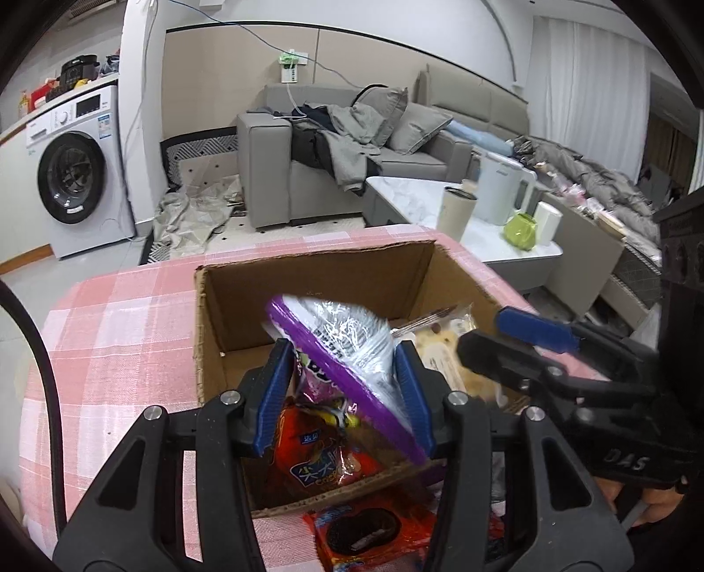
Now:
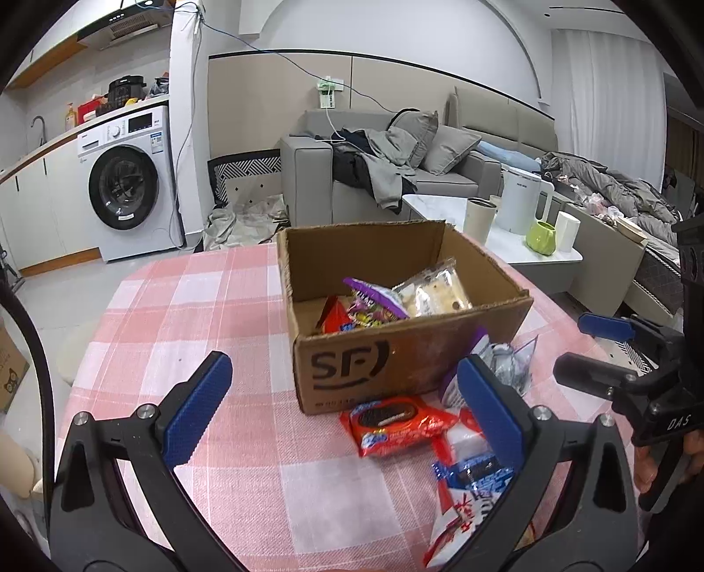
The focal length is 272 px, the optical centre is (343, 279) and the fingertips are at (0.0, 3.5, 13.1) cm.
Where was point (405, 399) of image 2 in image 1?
[382, 505]
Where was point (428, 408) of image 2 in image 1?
[412, 517]
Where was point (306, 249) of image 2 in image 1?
[236, 288]
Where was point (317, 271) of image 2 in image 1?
[257, 314]
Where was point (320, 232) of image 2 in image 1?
[256, 268]
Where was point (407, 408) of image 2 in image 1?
[386, 520]
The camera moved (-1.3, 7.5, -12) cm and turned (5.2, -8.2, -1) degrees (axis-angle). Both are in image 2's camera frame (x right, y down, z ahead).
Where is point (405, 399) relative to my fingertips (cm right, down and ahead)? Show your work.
Same point in image 1: (382, 505)
Lens distortion: too large to triangulate
Depth by eye ≈ 26.2 cm
Right of the camera ≈ 6.6 cm
Down from the camera ≈ 12.8 cm
Offset = (right, down, depth) − fingertips = (6.6, 12.8, 26.2) − (0.0, 3.5, 13.1) = (6.6, 9.3, 13.1) cm
Between the fingers? no
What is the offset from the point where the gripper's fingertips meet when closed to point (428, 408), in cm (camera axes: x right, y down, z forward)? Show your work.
Same point in image 1: (412, 517)
Lens distortion: too large to triangulate
Depth by eye ≈ 24.2 cm
Right of the camera ≈ 8.6 cm
Down from the camera ≈ 13.1 cm
Offset = (right, down, depth) − fingertips = (8.6, 13.1, 24.2) − (0.0, 3.5, 13.1) = (8.6, 9.6, 11.1) cm
Between the fingers? no
